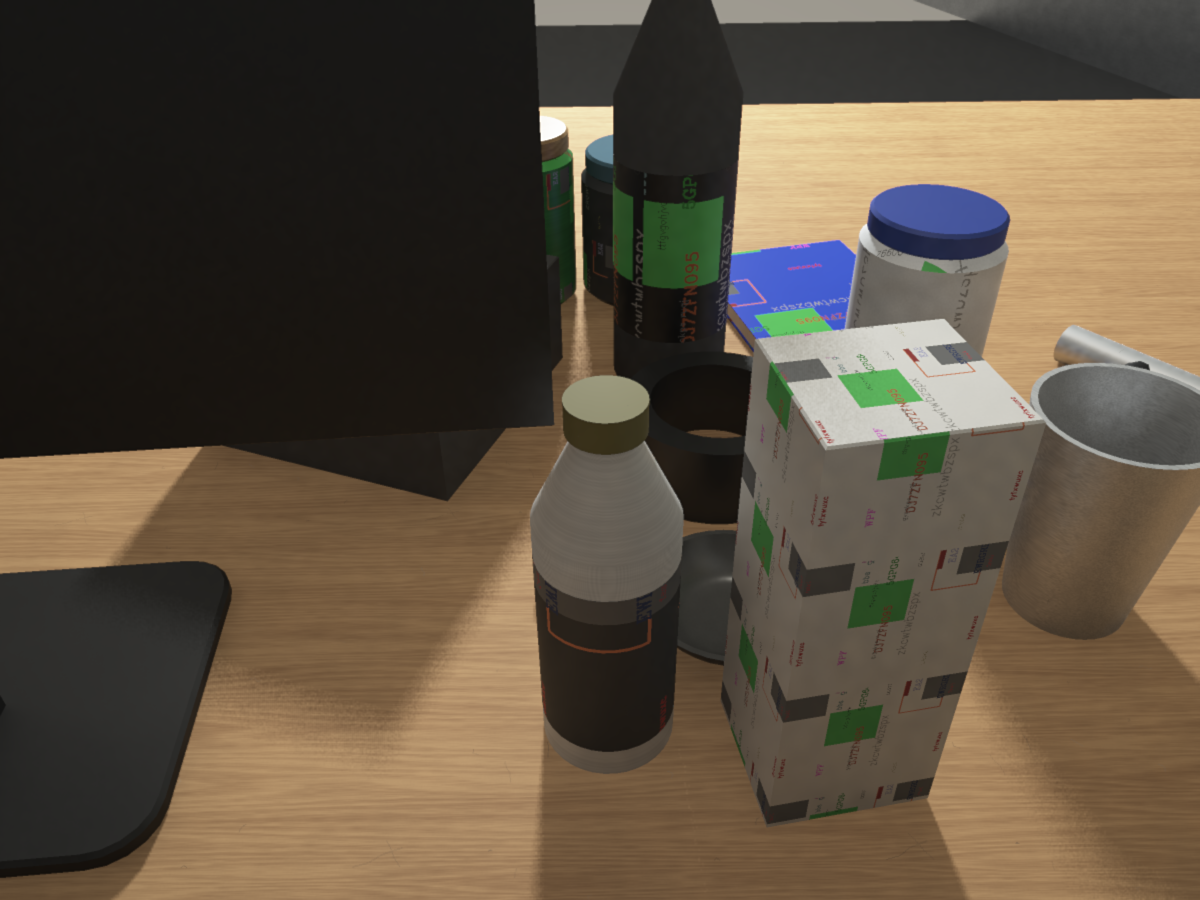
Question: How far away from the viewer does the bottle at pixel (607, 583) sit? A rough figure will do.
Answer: 347mm.

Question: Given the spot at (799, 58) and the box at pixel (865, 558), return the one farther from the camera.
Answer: The spot at (799, 58).

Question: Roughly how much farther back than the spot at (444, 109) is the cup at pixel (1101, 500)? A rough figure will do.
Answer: 114mm.

